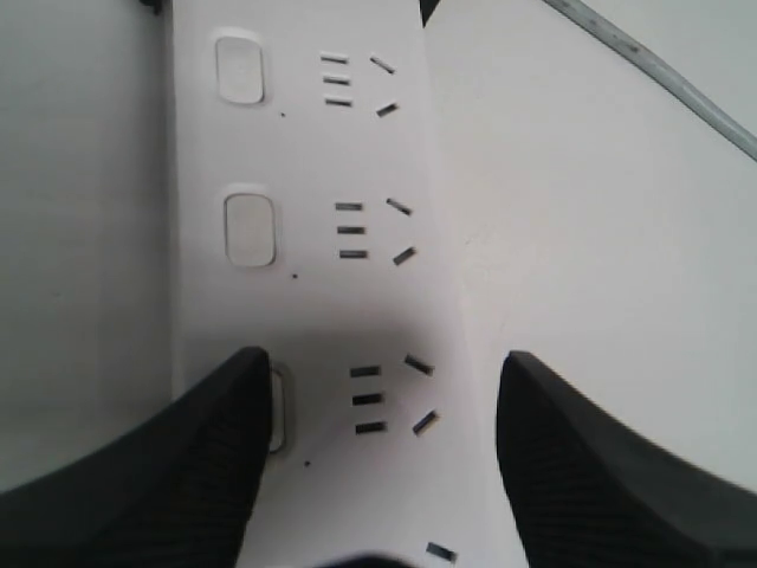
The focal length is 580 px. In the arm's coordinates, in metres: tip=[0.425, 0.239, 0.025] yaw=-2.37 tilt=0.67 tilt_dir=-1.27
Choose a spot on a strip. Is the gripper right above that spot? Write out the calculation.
Strip: at (343, 296)
Spot straight below the gripper: (350, 419)
Gap right in the image: about -0.003 m
Gap up in the image: about 0.029 m
Image right, in the arm's axes = (cos(yaw), sin(yaw)) = (cos(-2.37), sin(-2.37)) = (-0.717, -0.697)
Image up, in the arm's axes = (-sin(yaw), cos(yaw)) = (0.697, -0.717)
Move = gap right * image right + gap up * image up = -0.003 * (-0.717, -0.697) + 0.029 * (0.697, -0.717) = (0.022, -0.019) m
New position = tip + move = (0.425, 0.239) + (0.022, -0.019) = (0.447, 0.220) m
Distance to move = sqrt(0.022^2 + (-0.019)^2) = 0.029 m
Lined up (within 0.02 m)? 0.029 >= 0.02, so no
